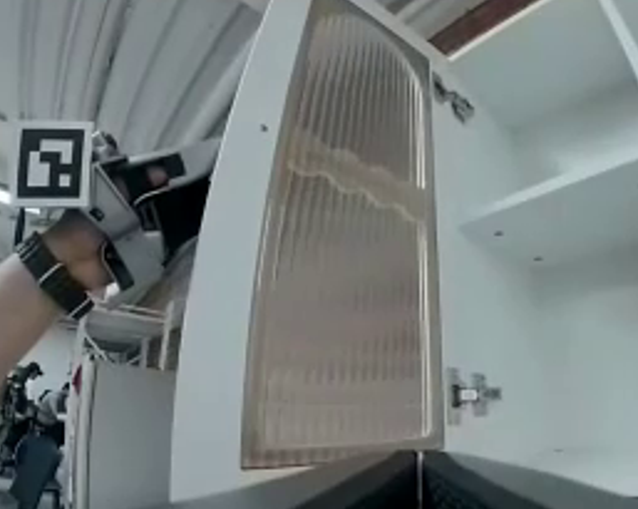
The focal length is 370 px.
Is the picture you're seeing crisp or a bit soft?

It's a bit soft, with fine details looking blurry.

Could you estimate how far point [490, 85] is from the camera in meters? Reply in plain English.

About 0.584 m from the camera.

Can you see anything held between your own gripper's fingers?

No, nothing visible

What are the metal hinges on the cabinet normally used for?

They attach the door to the cabinet and let it swing open and shut.

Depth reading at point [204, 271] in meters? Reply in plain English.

Point [204, 271] sits about 0.279 m away.

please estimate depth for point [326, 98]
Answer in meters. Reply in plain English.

The camera is 0.398 m from point [326, 98].

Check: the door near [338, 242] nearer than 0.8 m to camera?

Yes.

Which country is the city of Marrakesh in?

Morocco

